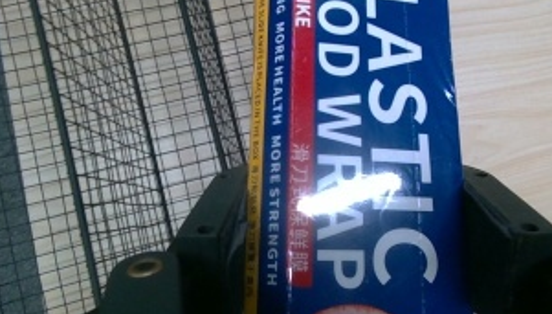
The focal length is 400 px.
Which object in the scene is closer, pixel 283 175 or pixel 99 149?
pixel 283 175

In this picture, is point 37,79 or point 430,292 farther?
point 37,79

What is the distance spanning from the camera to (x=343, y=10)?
0.09 m

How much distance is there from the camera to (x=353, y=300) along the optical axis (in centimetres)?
7.5

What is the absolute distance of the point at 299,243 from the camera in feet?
0.25

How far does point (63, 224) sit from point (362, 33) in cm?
33.1

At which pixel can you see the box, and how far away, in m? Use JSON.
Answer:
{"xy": [364, 103], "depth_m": 0.086}

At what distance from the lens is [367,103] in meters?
0.09

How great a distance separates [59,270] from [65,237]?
2.7 centimetres

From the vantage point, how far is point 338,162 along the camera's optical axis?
0.08 metres

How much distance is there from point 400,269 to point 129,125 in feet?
1.04

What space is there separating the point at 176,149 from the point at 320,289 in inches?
11.48

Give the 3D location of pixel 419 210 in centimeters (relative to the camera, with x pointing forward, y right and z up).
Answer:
(8.2, 3.0, -1.1)

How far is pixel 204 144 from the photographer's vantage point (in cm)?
35.0

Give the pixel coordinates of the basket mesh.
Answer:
(109, 114)

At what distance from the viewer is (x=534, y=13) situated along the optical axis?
1.177 feet

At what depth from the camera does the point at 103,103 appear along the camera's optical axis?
357 mm

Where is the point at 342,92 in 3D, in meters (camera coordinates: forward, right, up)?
(0.086, 0.014, 0.014)

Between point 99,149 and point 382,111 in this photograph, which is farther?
point 99,149
